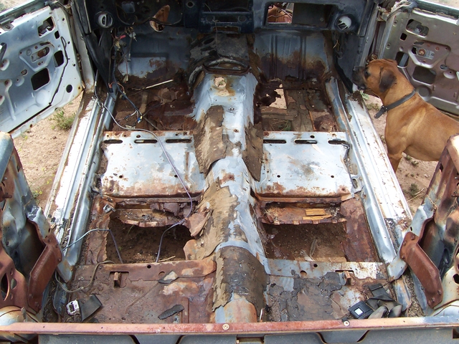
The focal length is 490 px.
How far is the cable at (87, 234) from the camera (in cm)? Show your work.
Edge pixels: (62, 249), (123, 261)
Actual span ~ 24.3 cm
Span in pixels = sqrt((123 - 62)**2 + (261 - 249)**2) = 62 px
Depth = focal length * actual span / span in pixels = 490 * 24.3 / 62 = 192.0 cm
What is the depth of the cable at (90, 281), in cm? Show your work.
Edge pixels: (54, 278), (113, 263)
Actual span ~ 22.1 cm
Span in pixels = sqrt((113 - 54)**2 + (278 - 263)**2) = 61 px
Depth = focal length * actual span / span in pixels = 490 * 22.1 / 61 = 177.5 cm
